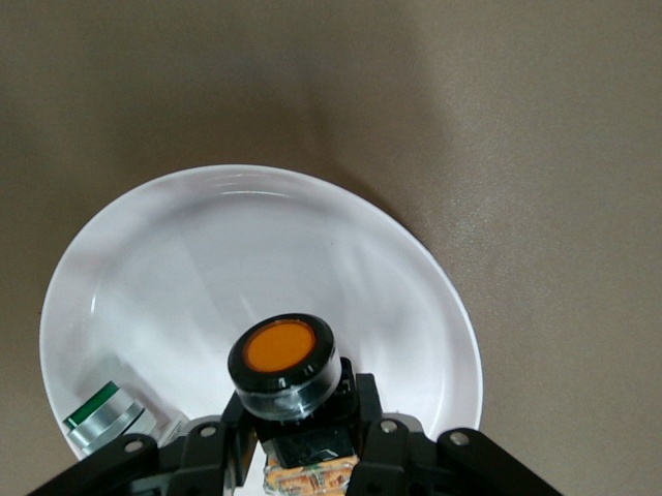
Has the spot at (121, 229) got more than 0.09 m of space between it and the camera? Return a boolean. True
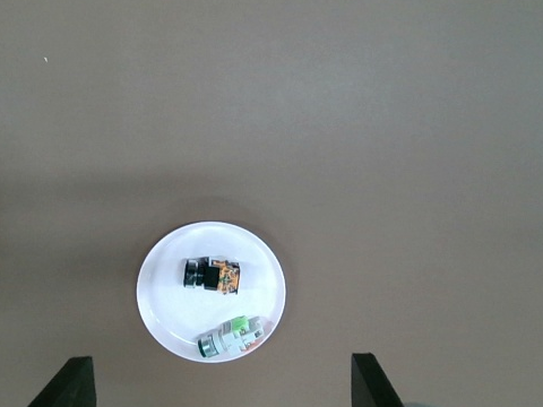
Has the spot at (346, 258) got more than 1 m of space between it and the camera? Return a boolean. False
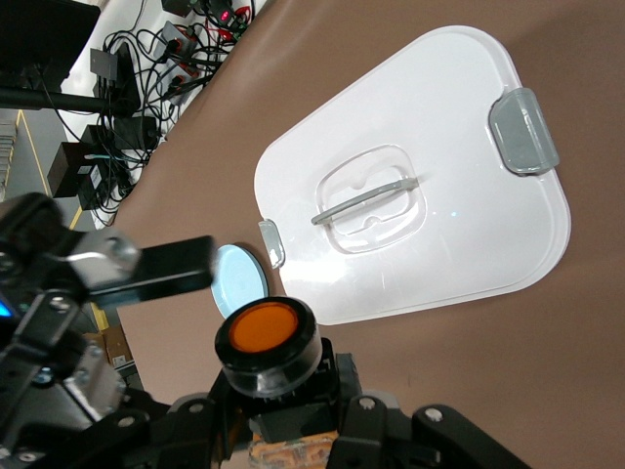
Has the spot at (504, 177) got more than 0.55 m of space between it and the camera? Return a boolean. False
